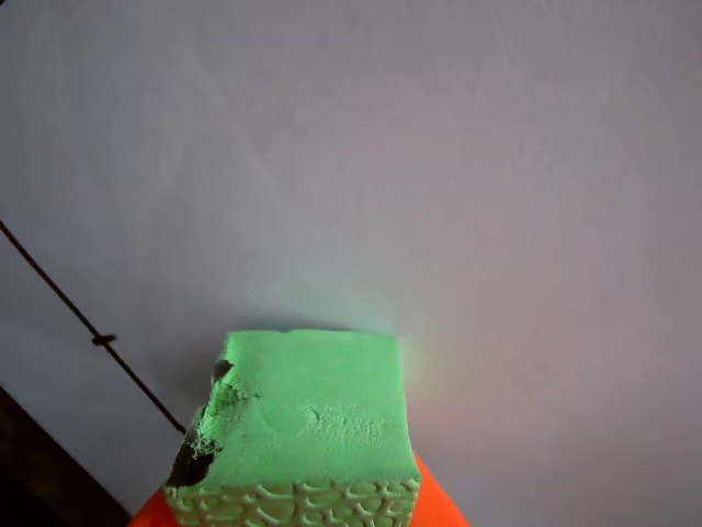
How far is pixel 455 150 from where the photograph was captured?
13.6 cm

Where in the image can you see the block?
[302, 423]

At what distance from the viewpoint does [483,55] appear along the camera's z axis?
123 mm

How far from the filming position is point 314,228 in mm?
154

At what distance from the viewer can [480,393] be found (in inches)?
7.04

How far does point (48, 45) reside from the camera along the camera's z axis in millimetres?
136

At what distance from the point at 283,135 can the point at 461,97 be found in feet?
0.208

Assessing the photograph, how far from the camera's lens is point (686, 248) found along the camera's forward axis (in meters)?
0.140

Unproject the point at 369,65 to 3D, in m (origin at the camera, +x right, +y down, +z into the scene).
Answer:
(0.007, -0.068, 0.128)

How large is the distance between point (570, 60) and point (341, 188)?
0.085 metres

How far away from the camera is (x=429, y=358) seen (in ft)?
0.570

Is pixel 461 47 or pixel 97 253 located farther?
pixel 97 253

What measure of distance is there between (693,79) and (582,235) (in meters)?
0.059

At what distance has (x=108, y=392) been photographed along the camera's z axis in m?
0.193

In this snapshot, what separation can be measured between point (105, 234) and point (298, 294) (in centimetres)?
8.8

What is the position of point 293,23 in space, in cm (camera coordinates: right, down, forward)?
(-1.8, -8.1, 12.6)
